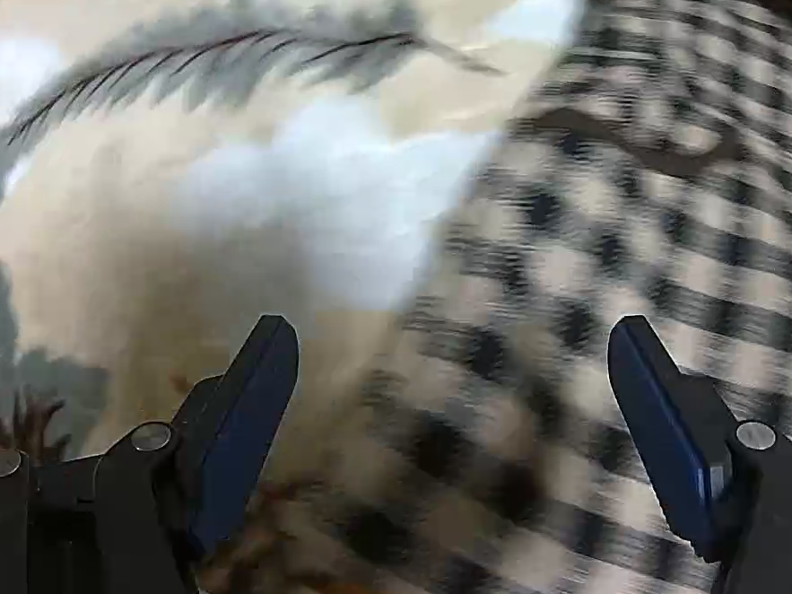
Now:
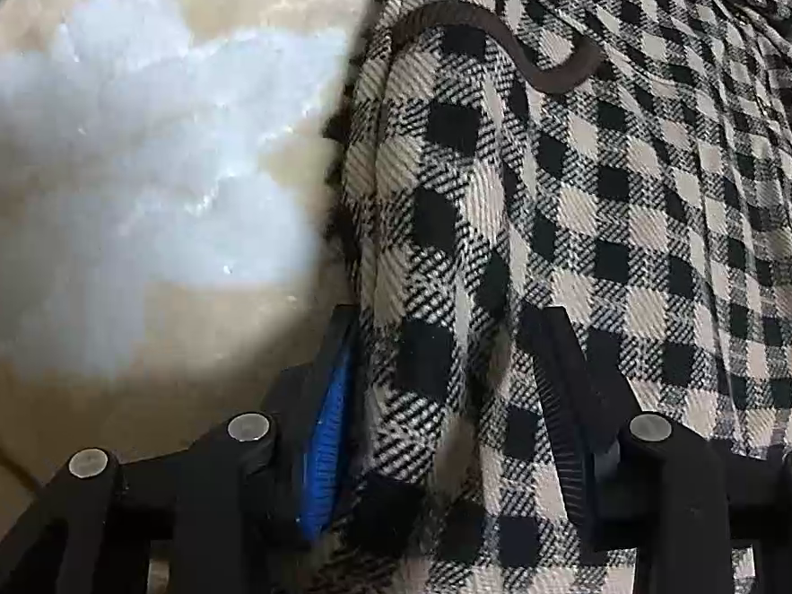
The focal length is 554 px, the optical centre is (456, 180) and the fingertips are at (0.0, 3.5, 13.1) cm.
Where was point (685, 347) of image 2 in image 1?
[787, 399]
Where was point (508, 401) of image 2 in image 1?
[595, 418]
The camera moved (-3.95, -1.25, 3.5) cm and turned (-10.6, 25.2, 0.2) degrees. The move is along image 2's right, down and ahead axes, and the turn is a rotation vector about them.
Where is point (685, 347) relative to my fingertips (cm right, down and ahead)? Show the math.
Match in image 1: (787, 399)
Lens distortion: too large to triangulate
Depth ≈ 15.9 cm
Right of the camera ≈ 7.3 cm
Down from the camera ≈ 5.3 cm
Offset = (right, down, depth) - fingertips = (7.3, 5.3, 15.9) - (0.0, 3.5, 13.1) = (7.3, 1.8, 2.8) cm
Between the fingers? no
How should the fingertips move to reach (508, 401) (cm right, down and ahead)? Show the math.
Match in image 1: (595, 418)
Lens distortion: noticeable, but triangulation still works here
With the camera's turn undone = (595, 418) rotated by (10.6, -25.2, -0.2) degrees = (346, 301)
Shift in x = 346 - 508 = -162 px
Pixels from centre = 346 - 456 = -110 px
Depth = (focal length × move right - pixels from centre × move ahead) / shift = (554 × (-3.95) - (-110) × 3.5) / (-162) = (-2188.3 - (-385)) / (-162) = -1803.3 / (-162) = 11.1 cm
Right of the camera ≈ 1.1 cm
Down from the camera ≈ 4.7 cm
Offset = (right, down, depth) - fingertips = (1.1, 4.7, 11.1) - (0.0, 3.5, 13.1) = (1.1, 1.2, -2.0) cm
Between the fingers? yes
